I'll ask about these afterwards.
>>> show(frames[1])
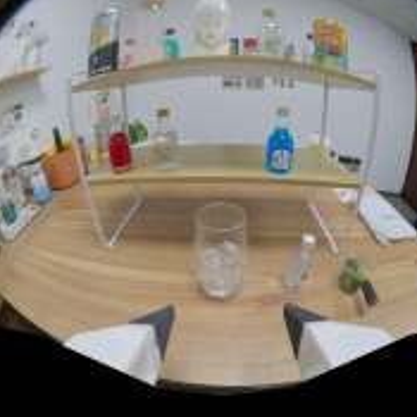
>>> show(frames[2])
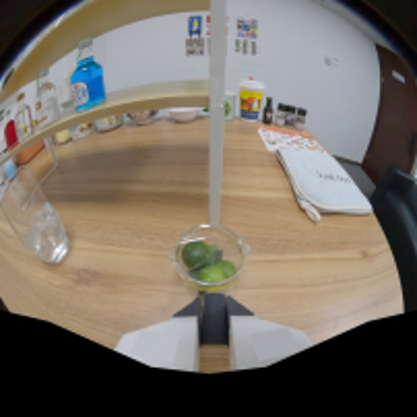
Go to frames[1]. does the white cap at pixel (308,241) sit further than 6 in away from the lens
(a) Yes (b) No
(a)

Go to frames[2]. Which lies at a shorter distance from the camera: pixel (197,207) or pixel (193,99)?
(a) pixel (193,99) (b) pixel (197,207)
(a)

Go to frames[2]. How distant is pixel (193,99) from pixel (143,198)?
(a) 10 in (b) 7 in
(b)

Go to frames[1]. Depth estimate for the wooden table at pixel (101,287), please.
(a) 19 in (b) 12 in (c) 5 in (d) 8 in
(b)

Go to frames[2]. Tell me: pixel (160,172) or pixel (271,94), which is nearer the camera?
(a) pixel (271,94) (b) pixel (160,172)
(b)

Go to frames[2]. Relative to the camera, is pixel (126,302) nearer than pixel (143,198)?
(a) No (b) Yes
(b)

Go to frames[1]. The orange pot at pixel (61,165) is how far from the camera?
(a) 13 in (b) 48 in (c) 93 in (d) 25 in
(d)

